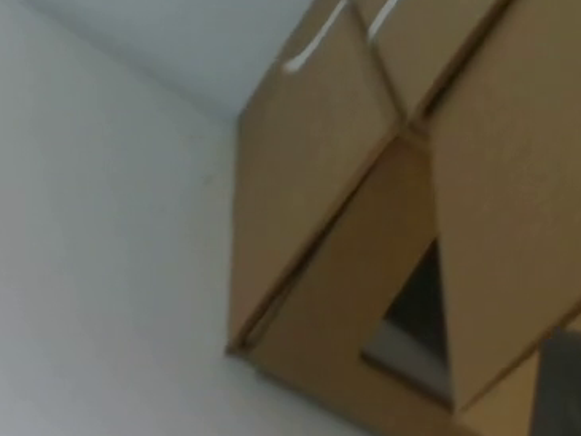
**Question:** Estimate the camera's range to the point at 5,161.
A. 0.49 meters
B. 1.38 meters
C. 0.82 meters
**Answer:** A

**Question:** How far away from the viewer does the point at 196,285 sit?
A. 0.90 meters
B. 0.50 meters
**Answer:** B

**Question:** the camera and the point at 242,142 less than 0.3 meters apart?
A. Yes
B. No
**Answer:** B

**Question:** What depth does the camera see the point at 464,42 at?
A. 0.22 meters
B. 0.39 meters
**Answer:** B

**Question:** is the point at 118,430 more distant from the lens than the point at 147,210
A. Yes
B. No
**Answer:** B

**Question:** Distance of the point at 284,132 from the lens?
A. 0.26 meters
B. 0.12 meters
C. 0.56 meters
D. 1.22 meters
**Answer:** C

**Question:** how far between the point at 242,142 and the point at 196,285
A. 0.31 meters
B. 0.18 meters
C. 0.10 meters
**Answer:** B

